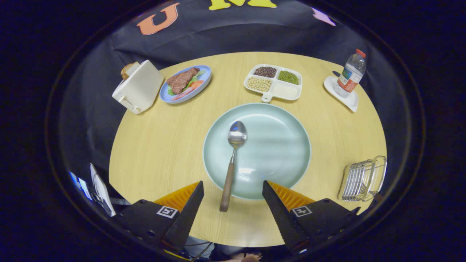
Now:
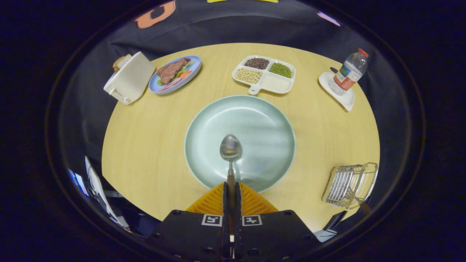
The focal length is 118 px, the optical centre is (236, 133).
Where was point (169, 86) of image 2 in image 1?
[181, 96]
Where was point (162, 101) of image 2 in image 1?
[174, 111]
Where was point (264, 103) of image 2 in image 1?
[278, 110]
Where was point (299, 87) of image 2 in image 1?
[307, 92]
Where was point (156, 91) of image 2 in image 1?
[167, 100]
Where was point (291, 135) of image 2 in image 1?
[305, 139]
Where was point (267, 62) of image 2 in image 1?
[274, 70]
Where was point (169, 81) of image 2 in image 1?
[181, 91]
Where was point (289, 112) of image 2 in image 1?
[300, 117]
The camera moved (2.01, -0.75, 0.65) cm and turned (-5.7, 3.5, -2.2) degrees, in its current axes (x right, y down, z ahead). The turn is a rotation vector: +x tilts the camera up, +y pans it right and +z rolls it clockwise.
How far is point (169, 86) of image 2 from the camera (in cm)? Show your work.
Match in image 1: (181, 96)
Lens distortion: too large to triangulate
Estimated depth ≈ 28.1 cm
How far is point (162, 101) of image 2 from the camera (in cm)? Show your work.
Match in image 1: (174, 111)
Lens distortion: too large to triangulate
Estimated depth ≈ 29.1 cm
